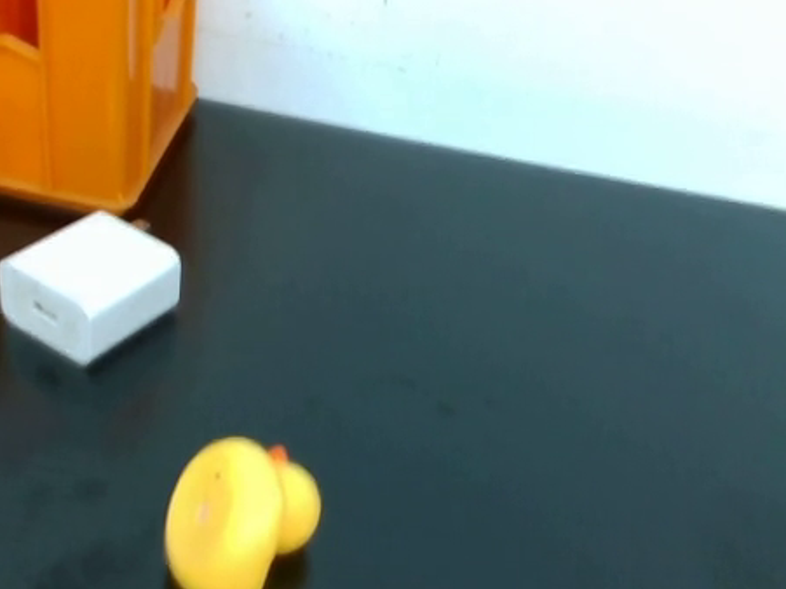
Q1. Depth estimate for the charger at pixel (86, 283), please.
[A] 41 cm
[B] 18 cm
[C] 12 cm
[D] 27 cm
A1. A

Q2. Do you know how wide the duck at pixel (236, 518) is?
[A] 10 cm
[B] 6 cm
A2. B

